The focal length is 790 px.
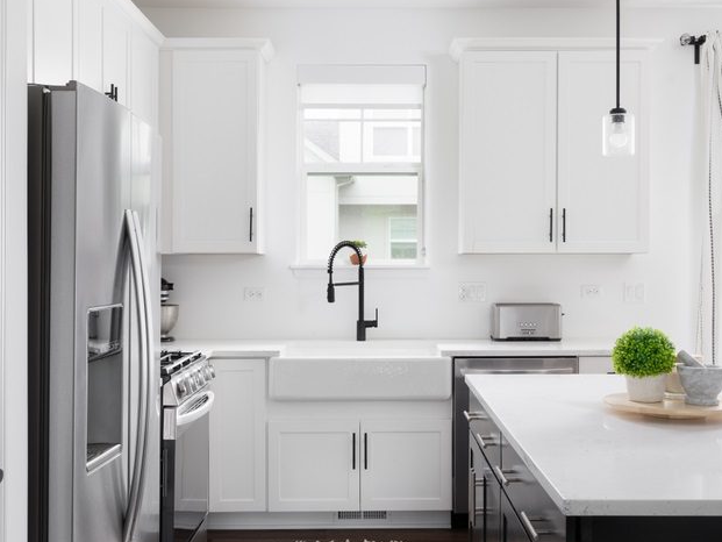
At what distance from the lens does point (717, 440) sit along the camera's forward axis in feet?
6.29

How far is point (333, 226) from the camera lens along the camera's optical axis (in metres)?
4.66

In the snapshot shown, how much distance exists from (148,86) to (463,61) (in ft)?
5.40

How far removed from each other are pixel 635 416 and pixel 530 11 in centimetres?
299

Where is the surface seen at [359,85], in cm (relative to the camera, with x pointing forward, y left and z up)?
(454, 1, 107)

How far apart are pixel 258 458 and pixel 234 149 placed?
1.60 meters

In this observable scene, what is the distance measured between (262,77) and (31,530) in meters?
2.91

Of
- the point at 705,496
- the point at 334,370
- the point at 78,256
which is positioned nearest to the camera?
the point at 705,496

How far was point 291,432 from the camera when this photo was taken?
3940mm

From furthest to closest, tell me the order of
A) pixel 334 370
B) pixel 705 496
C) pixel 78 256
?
pixel 334 370
pixel 78 256
pixel 705 496

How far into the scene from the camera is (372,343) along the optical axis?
4429 mm

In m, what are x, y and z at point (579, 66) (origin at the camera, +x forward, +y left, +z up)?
(4.15, -1.16, 1.09)

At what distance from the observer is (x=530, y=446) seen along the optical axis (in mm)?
1855

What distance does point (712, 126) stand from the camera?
4.34 m

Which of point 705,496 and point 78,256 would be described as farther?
point 78,256

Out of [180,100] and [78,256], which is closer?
[78,256]

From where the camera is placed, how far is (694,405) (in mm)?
2171

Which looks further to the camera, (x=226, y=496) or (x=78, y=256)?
(x=226, y=496)

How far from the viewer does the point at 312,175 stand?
4636 mm

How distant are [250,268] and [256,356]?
0.75 metres

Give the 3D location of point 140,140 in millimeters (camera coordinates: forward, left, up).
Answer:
(2358, 658, 390)

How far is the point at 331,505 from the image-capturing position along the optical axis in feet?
13.0

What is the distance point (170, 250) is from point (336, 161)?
1.11 meters
